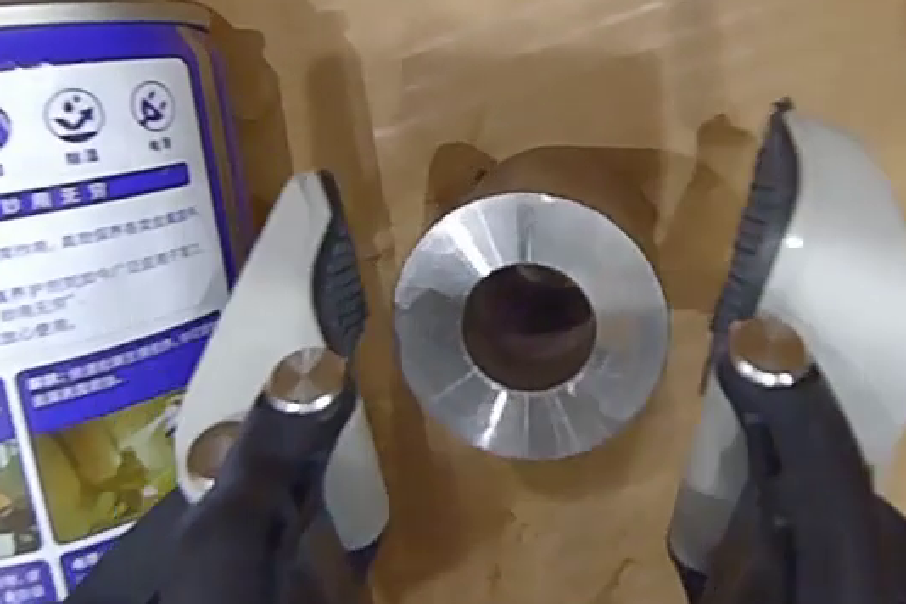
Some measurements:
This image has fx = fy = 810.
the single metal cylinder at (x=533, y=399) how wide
3.7 cm
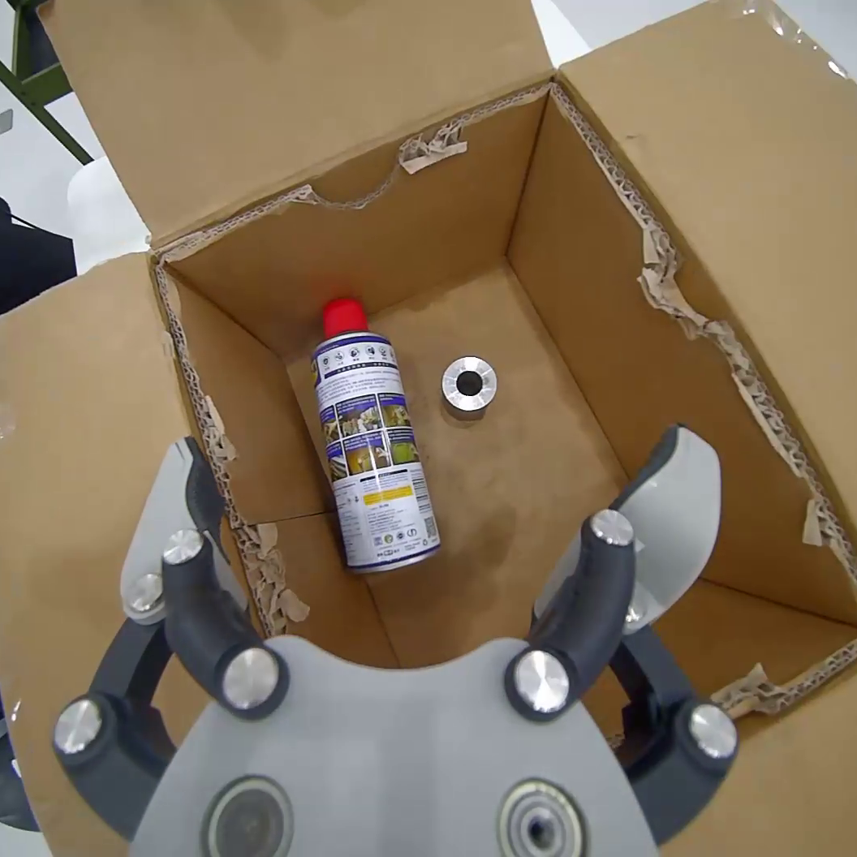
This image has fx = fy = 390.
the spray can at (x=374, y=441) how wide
5.9 cm
